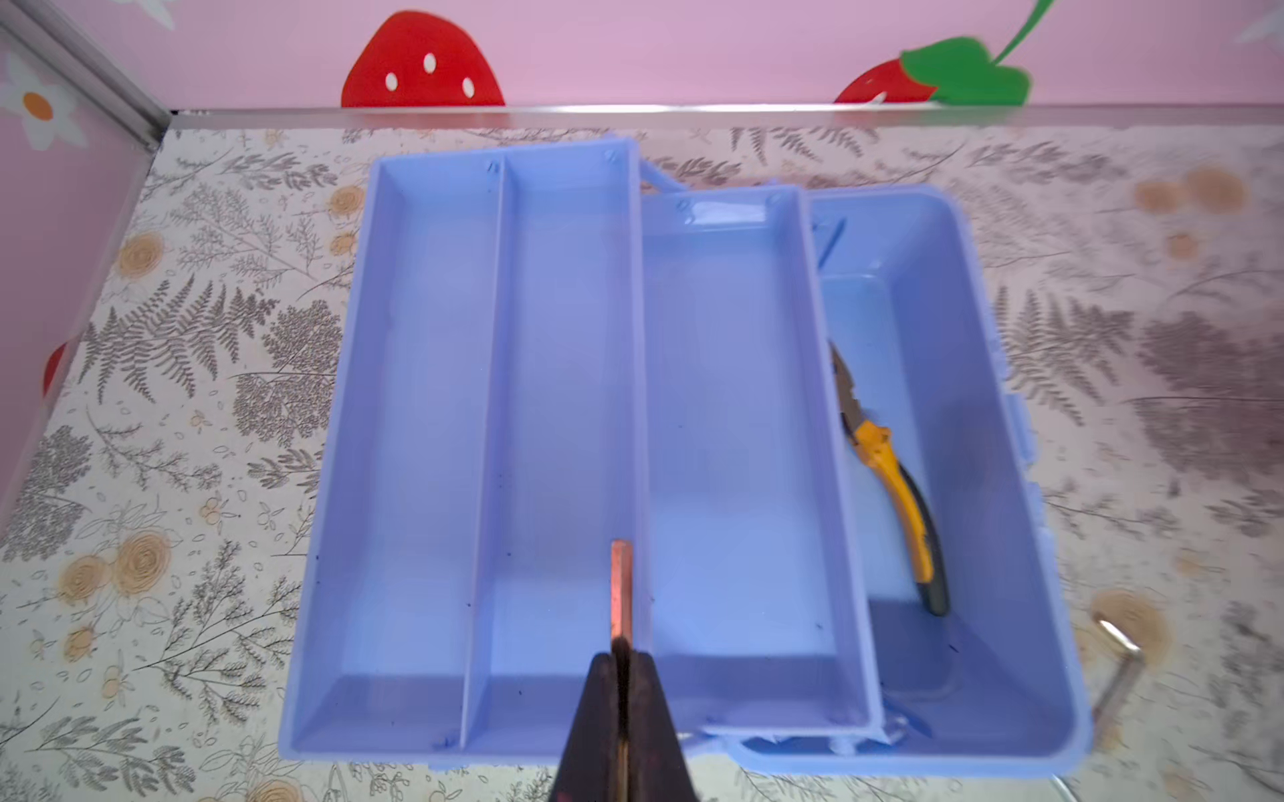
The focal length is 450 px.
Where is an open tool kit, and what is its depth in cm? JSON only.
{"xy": [737, 452], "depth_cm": 21.4}
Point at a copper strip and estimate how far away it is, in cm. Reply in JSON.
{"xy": [623, 589], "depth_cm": 10.6}
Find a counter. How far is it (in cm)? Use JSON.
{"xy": [175, 416], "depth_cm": 33.1}
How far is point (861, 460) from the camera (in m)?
0.28
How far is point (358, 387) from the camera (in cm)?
18.8
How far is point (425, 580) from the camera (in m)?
0.18
